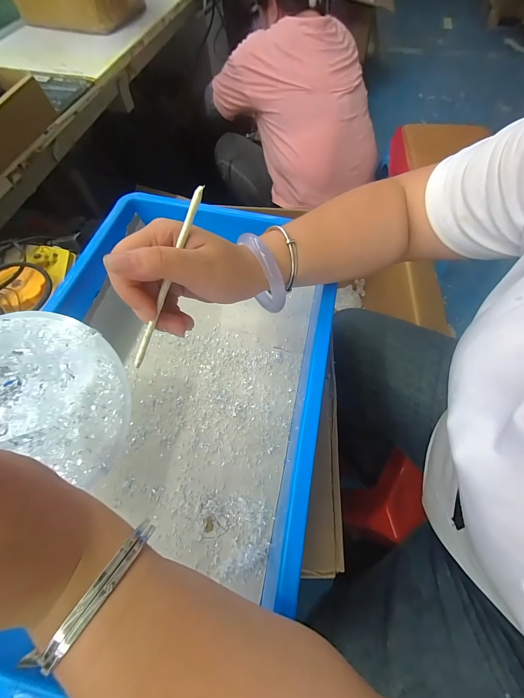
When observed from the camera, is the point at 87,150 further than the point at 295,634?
Yes

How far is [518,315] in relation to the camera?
188 mm

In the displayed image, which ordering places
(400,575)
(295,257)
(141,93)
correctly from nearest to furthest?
(295,257)
(400,575)
(141,93)

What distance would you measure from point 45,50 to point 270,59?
1.801ft

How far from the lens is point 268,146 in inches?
34.60

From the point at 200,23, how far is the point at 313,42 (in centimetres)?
53.3

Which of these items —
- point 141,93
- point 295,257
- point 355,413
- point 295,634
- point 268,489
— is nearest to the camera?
point 295,634

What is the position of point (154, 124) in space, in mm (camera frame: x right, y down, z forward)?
(-480, -1002, 1216)

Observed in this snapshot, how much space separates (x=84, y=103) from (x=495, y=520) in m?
0.79

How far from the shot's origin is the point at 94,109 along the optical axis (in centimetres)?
52.2

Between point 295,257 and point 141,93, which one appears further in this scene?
point 141,93

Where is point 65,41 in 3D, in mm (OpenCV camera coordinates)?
(-413, -647, 573)

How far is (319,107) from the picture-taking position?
0.78 metres

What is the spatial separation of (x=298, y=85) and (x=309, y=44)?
0.10 metres

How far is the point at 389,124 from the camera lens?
1770 millimetres

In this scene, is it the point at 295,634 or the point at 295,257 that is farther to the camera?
the point at 295,257

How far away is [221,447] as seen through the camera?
0.30 meters

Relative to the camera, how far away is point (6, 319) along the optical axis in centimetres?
19.0

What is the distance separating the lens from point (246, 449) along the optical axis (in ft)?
0.98

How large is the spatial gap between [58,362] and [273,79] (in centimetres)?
99.8

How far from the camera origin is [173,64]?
104.7 centimetres

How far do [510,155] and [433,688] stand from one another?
0.50m

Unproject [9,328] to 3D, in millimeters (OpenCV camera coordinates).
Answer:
(-166, -14, 189)
